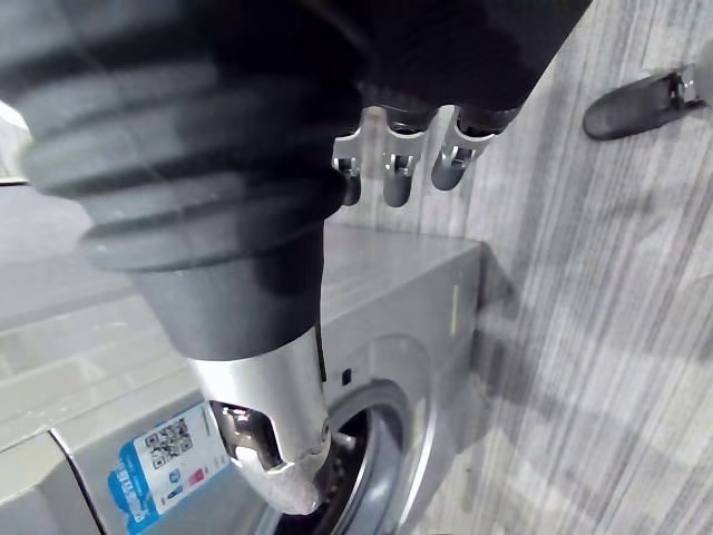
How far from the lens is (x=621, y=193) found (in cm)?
53.2

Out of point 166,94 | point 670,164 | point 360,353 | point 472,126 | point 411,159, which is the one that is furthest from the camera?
point 670,164

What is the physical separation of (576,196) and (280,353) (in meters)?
0.66

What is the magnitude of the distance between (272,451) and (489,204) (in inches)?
26.46

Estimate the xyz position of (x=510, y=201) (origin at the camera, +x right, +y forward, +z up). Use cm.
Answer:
(30.2, 62.6, 14.6)

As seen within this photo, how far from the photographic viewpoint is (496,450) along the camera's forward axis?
797 mm

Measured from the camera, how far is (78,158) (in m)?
0.04

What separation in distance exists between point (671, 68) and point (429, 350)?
0.53 meters

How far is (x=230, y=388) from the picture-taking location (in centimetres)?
6.1

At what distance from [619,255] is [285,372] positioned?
2.220 feet

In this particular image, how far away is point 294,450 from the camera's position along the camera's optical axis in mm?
70

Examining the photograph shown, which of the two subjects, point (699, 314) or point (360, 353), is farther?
point (699, 314)

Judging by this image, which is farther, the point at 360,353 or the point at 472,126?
the point at 360,353

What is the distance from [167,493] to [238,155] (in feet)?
0.93

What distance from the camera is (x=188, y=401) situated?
0.778ft

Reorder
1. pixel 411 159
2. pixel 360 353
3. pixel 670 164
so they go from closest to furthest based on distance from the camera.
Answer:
pixel 411 159 → pixel 360 353 → pixel 670 164

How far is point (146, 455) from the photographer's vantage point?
0.726ft

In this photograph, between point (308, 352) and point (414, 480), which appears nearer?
point (308, 352)

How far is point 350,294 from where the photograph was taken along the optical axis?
1.293ft

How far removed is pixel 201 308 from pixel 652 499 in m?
0.93

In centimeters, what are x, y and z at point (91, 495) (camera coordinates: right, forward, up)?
(-15.4, 19.7, -12.9)

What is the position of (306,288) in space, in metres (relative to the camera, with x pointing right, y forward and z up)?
(-0.008, 0.062, -0.002)

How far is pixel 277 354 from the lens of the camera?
0.06 metres
